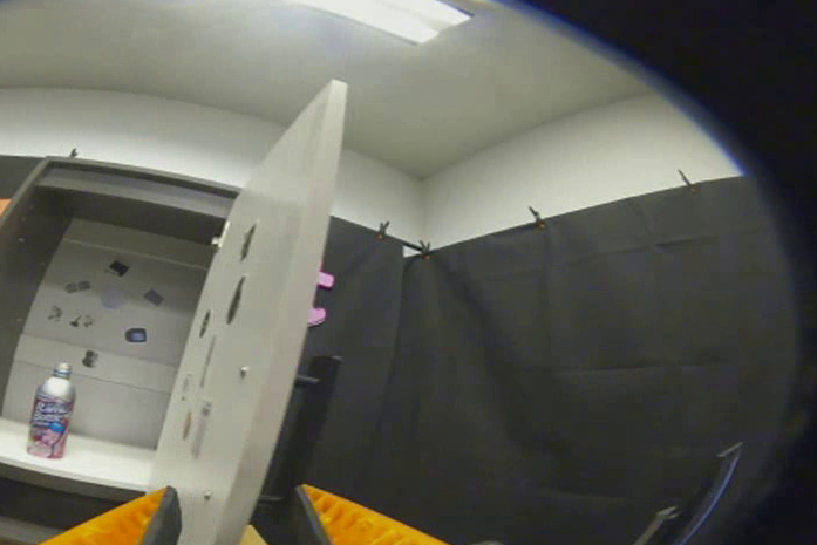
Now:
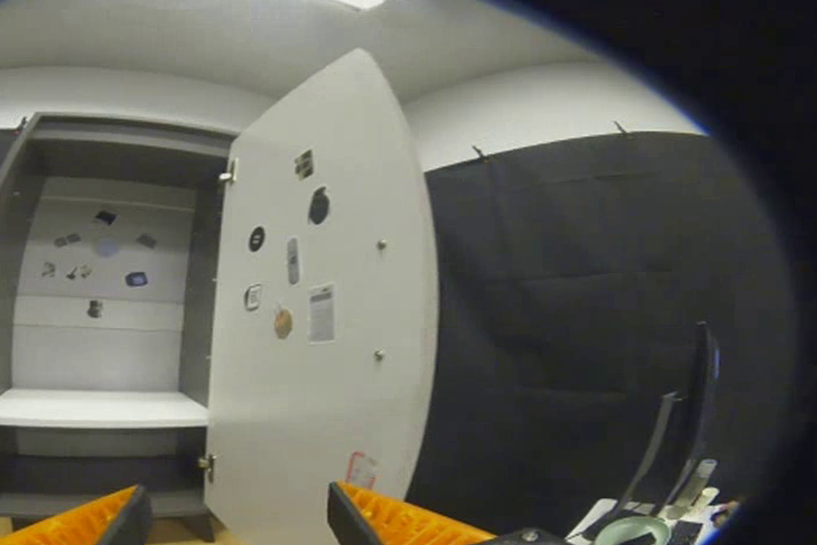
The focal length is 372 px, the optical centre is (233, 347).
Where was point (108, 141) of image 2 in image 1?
[109, 194]
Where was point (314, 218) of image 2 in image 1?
[229, 315]
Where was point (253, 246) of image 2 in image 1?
[201, 331]
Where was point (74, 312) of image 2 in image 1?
[70, 358]
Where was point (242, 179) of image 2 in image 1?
[221, 248]
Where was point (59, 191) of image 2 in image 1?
[80, 235]
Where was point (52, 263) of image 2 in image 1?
[59, 307]
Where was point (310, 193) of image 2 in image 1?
[236, 282]
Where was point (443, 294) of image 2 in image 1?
[471, 381]
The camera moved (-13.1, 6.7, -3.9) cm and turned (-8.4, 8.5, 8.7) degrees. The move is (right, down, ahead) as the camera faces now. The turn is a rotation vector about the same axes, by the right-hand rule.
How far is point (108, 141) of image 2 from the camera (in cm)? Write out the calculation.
Same point in image 1: (109, 194)
Lens distortion: too large to triangulate
Estimated depth ≈ 53.5 cm
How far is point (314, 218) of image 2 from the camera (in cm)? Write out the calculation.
Same point in image 1: (229, 315)
Lens distortion: too large to triangulate
Estimated depth ≈ 32.6 cm
